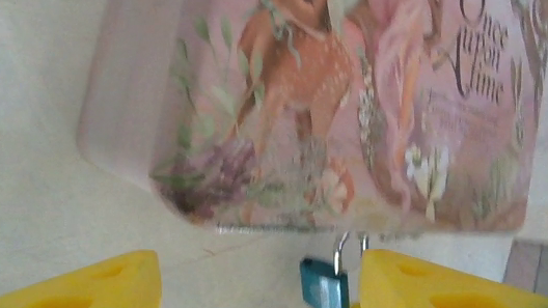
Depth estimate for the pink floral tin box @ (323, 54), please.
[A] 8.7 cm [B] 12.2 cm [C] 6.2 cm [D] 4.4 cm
[B] 12.2 cm
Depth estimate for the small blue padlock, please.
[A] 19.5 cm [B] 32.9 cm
[A] 19.5 cm
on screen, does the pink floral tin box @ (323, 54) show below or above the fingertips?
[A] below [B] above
[B] above
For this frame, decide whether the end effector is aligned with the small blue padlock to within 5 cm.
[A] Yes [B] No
[B] No
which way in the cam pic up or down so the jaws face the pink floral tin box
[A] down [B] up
[B] up
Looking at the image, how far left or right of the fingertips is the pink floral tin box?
1.9 cm to the right
